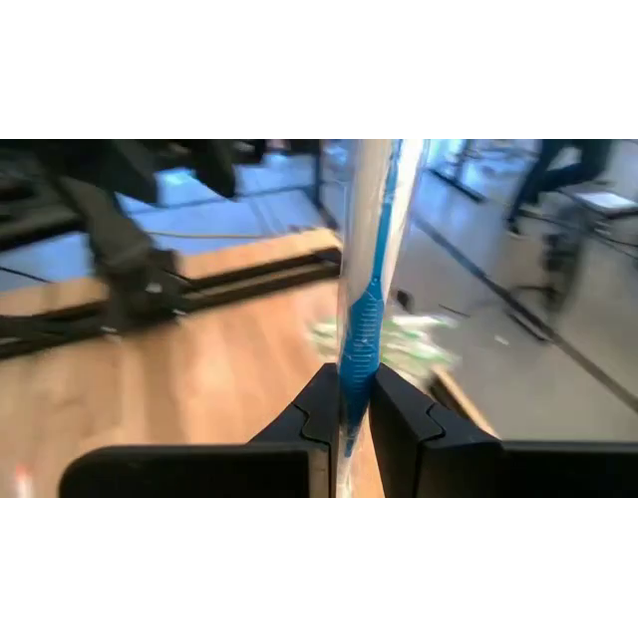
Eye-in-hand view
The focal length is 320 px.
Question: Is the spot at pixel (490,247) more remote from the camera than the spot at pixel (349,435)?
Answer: yes

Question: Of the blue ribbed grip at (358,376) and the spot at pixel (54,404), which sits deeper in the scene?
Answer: the spot at pixel (54,404)

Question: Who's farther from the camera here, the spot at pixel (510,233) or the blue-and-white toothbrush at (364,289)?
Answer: the spot at pixel (510,233)

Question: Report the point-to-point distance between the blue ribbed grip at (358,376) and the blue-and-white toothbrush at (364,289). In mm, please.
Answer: 24 millimetres

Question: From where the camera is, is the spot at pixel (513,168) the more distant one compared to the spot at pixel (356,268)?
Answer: yes

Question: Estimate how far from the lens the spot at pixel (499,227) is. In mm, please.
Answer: 2517 millimetres

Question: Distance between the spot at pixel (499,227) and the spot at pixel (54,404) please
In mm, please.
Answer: 2844 millimetres

